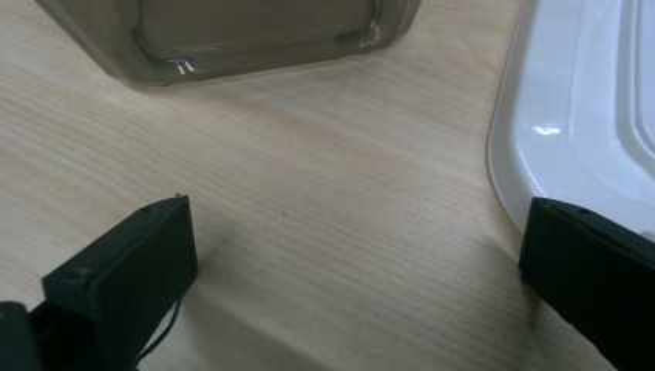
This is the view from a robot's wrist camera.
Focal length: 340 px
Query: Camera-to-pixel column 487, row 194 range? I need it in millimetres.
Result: roughly 108 mm
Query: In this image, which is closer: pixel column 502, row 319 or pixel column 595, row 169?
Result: pixel column 502, row 319
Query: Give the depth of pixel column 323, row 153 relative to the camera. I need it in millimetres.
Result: roughly 115 mm
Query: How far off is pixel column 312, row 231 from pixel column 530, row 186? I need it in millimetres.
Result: roughly 68 mm
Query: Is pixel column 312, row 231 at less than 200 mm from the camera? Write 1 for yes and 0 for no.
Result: 1
